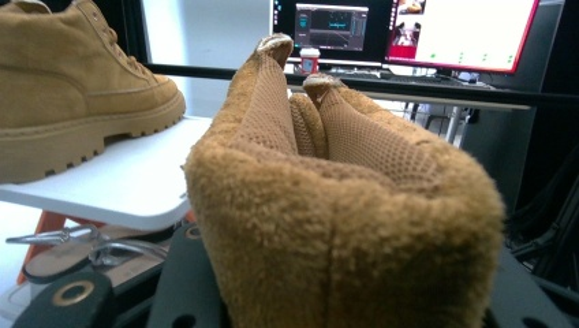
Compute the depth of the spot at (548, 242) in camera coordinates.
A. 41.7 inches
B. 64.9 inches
A
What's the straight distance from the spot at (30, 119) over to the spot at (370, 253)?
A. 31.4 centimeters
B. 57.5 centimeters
A
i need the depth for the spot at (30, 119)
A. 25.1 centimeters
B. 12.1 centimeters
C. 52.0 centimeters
A
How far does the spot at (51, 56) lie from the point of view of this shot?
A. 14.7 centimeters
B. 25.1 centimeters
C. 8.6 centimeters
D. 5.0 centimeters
B
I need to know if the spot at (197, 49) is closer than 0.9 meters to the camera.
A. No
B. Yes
A
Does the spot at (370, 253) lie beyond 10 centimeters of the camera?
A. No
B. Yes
A
